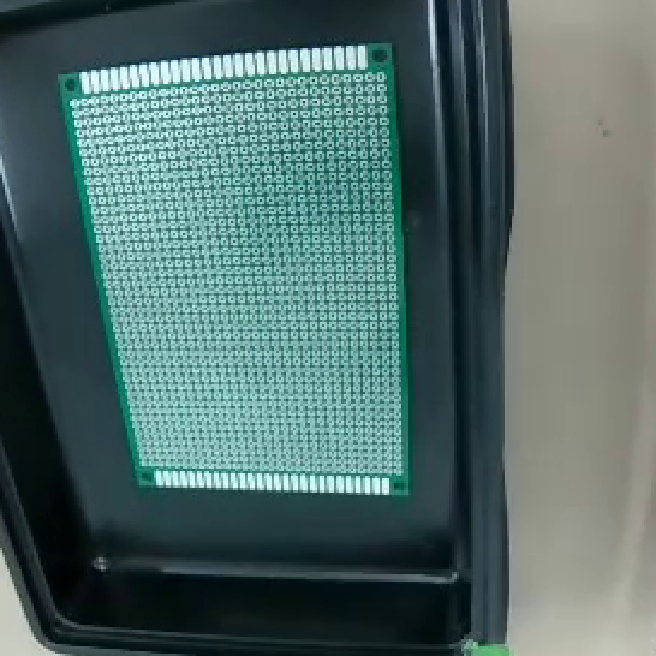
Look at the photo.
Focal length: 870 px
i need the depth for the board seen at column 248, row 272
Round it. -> Roughly 21 cm from the viewpoint.
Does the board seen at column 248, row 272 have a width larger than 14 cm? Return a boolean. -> False
